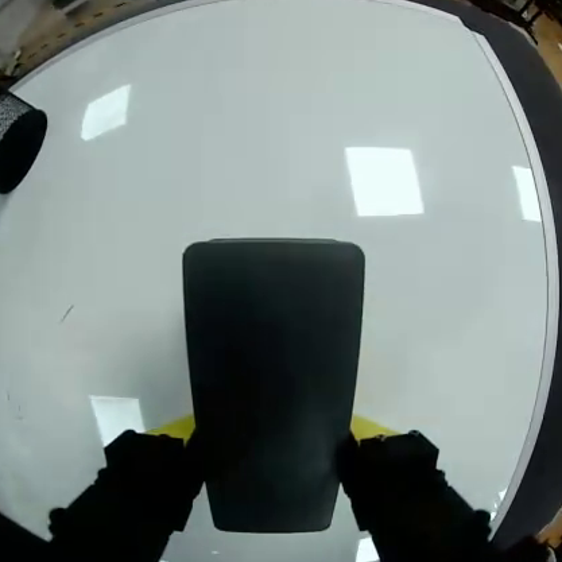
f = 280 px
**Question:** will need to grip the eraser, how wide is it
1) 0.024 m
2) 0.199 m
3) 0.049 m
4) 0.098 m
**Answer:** 3)

